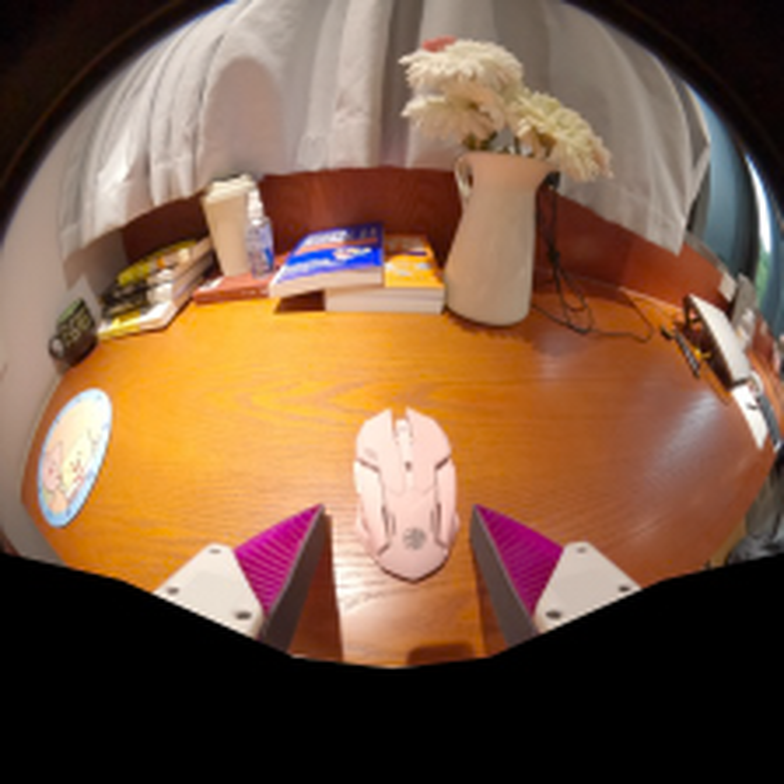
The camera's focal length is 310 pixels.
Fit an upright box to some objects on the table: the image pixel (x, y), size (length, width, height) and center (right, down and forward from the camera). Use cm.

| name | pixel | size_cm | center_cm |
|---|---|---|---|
| pink computer mouse | [404, 477] | [11.5, 6.2, 4.2] | [0.7, 6.5, 19.3] |

